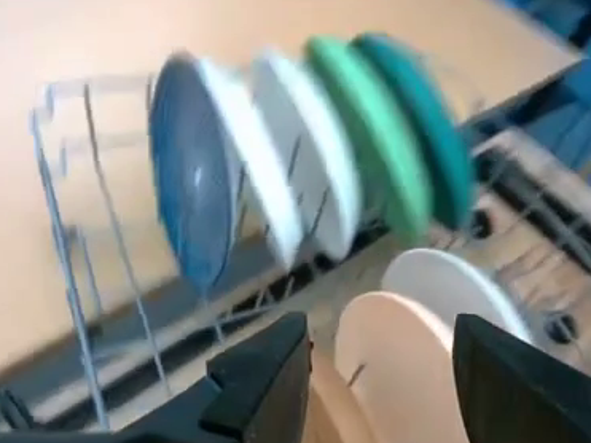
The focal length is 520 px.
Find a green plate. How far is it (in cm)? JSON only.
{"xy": [383, 137], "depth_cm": 42.0}
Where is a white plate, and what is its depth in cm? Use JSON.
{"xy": [255, 158], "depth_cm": 38.4}
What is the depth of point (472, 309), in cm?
38.3
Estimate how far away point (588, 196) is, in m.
0.790
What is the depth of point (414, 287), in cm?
43.5
